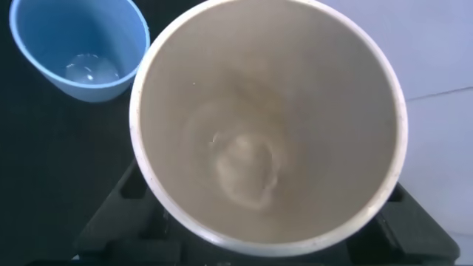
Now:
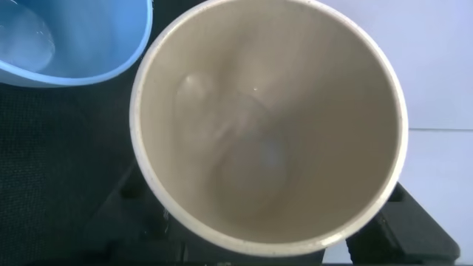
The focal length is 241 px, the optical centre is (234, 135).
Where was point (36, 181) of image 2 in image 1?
[115, 166]
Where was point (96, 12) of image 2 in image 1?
[130, 46]
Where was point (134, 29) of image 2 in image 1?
[142, 49]
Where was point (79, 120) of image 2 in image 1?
hidden
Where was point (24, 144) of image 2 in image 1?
[106, 142]
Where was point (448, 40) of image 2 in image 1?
out of view
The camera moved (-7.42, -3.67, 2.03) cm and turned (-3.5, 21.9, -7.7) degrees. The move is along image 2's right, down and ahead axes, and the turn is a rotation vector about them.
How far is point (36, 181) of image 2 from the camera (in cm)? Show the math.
Match in image 1: (115, 166)
Lens distortion: small
Without the rotation = (115, 166) rotated by (3.5, -21.9, 7.7) degrees = (-38, 130)
Disparity in x = -38 - 36 = -74 px
Pixels from centre = -38 - 234 = -272 px
Depth = (focal length · move right - pixels from centre · move ahead) / disparity = (241 · (-7.42) - (-272) · 2.03) / (-74) = (-1788.22 - (-552.16)) / (-74) = -1236.06 / (-74) = 16.7 cm
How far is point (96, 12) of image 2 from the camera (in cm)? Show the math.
Match in image 1: (130, 46)
Lens distortion: small
Without the rotation = (130, 46) rotated by (3.5, -21.9, 7.7) degrees = (6, -26)
Disparity in x = 6 - 96 = -90 px
Pixels from centre = 6 - 234 = -228 px
Depth = (focal length · move right - pixels from centre · move ahead) / disparity = (241 · (-7.42) - (-228) · 2.03) / (-90) = (-1788.22 - (-462.84)) / (-90) = -1325.38 / (-90) = 14.7 cm
